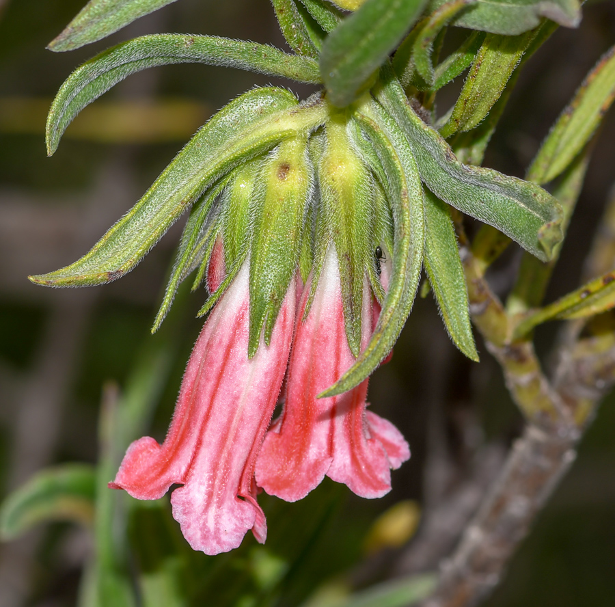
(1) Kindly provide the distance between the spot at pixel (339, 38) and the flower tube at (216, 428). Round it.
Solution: 4 centimeters
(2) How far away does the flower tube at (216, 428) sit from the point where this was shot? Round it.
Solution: 9 centimeters
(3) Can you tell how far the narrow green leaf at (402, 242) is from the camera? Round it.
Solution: 8 centimeters
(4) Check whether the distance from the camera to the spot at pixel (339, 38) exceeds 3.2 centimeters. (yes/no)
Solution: Yes
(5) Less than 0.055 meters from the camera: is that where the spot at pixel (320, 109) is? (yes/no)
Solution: No
